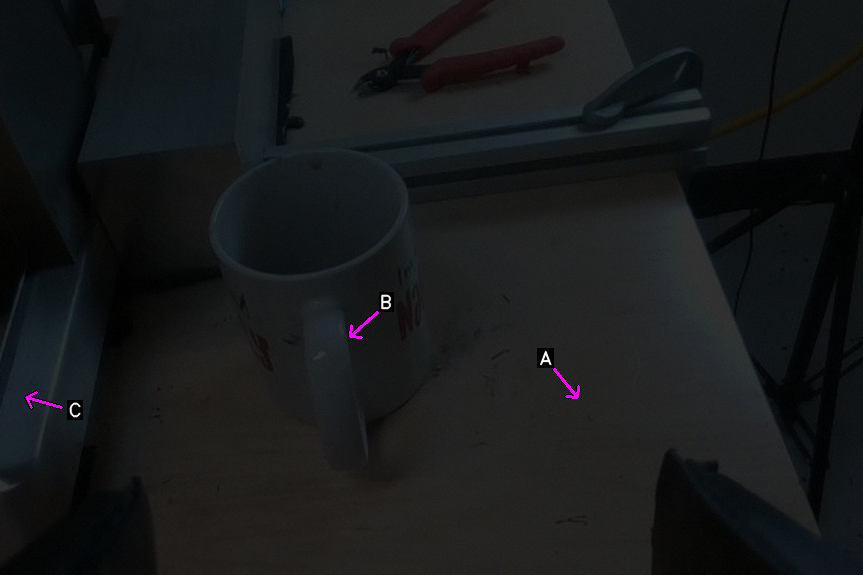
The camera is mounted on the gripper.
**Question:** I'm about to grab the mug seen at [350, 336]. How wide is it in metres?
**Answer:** 0.079 metres.

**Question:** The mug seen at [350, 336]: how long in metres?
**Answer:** 0.123 metres.

